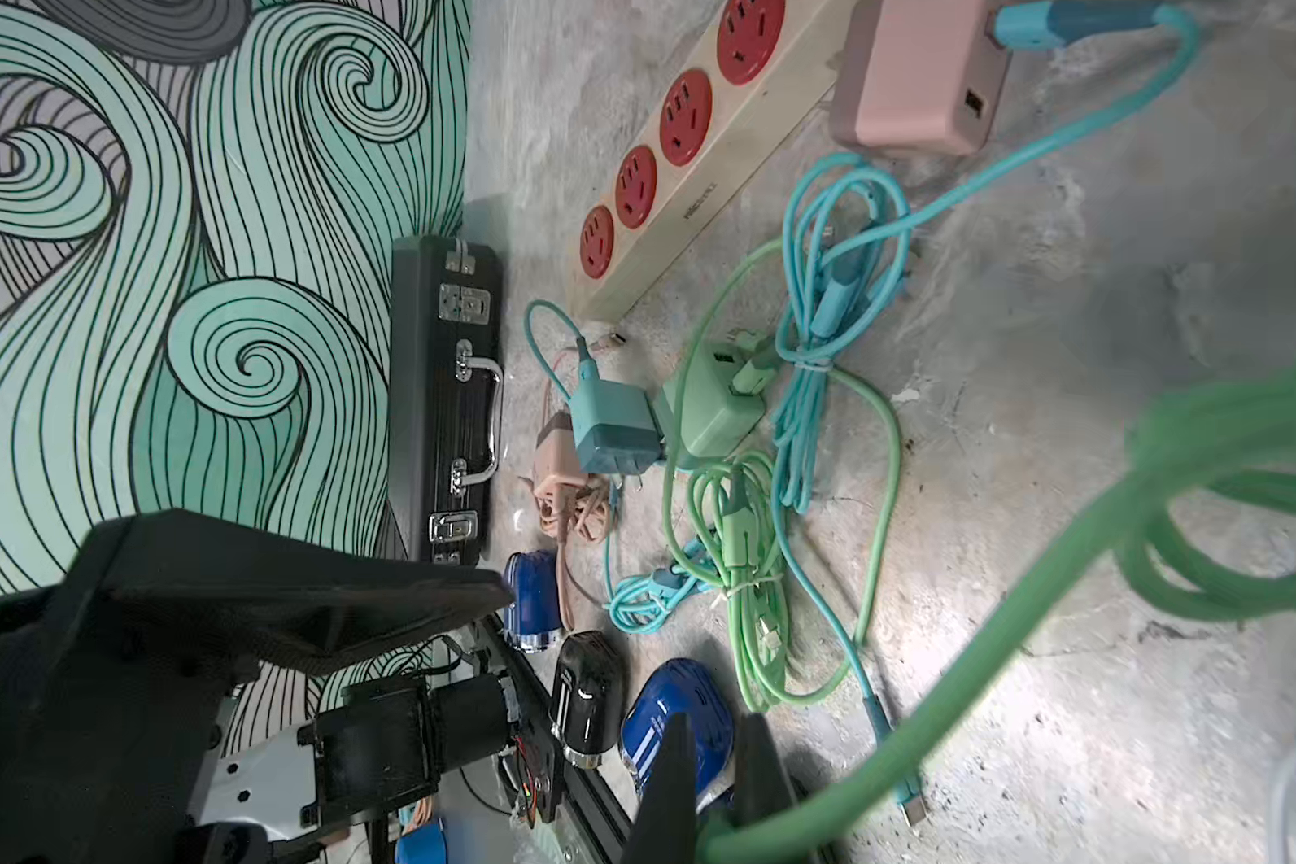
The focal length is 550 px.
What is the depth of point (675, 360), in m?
0.299
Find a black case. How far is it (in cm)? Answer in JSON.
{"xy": [442, 270], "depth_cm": 47.2}
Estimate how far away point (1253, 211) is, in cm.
12.7
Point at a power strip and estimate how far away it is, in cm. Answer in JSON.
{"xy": [762, 63], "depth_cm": 20.6}
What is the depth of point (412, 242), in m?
0.492
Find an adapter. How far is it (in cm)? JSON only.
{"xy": [925, 63], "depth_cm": 16.2}
